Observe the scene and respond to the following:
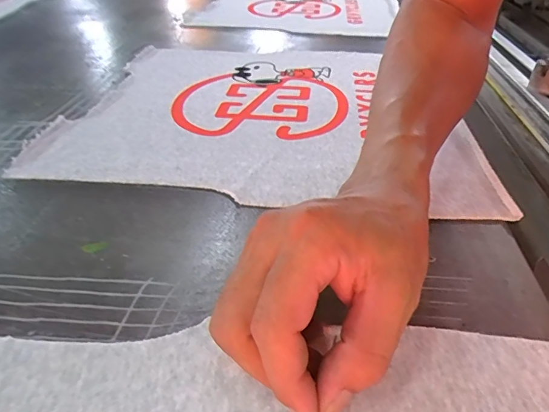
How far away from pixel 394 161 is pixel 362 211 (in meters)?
0.066

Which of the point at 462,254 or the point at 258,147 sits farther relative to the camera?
the point at 258,147

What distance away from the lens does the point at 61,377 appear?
0.207 meters

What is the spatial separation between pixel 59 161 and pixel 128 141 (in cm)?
5.9

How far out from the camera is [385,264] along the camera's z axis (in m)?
0.188

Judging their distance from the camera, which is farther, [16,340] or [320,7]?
[320,7]

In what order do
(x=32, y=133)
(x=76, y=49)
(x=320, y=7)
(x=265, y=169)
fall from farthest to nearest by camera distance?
(x=320, y=7), (x=76, y=49), (x=32, y=133), (x=265, y=169)

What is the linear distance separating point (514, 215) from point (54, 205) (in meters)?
0.331

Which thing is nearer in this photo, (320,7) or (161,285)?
(161,285)

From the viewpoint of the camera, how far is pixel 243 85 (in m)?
0.510

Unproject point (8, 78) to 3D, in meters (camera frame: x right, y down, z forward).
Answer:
(-0.311, -0.149, 0.521)

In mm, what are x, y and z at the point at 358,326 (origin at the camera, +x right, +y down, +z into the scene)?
(36, 51, 182)

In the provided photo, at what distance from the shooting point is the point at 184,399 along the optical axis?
0.646ft

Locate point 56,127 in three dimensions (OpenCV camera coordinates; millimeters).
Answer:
(-204, -74, 414)

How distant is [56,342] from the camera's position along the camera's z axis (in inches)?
8.75

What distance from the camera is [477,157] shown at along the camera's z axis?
36.2 centimetres

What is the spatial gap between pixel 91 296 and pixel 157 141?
18.3cm

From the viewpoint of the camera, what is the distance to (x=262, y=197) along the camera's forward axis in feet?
1.061

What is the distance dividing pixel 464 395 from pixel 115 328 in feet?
0.578

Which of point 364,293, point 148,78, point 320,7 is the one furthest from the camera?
point 320,7

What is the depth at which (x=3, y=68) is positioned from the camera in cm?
54.2

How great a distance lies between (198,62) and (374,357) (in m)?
0.489

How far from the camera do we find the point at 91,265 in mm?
272
